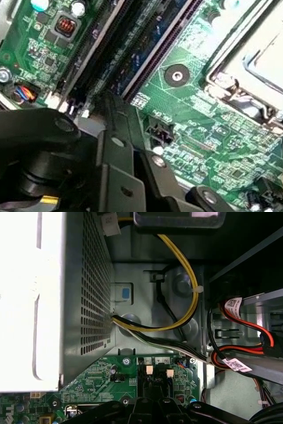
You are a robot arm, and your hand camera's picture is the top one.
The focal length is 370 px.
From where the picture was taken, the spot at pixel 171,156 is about 207 millimeters away.
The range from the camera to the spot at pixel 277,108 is 190 millimeters.
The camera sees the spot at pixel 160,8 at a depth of 164 millimeters.
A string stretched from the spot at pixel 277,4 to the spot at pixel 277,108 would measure 50 millimeters.
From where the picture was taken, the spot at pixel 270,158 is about 211 millimeters away.
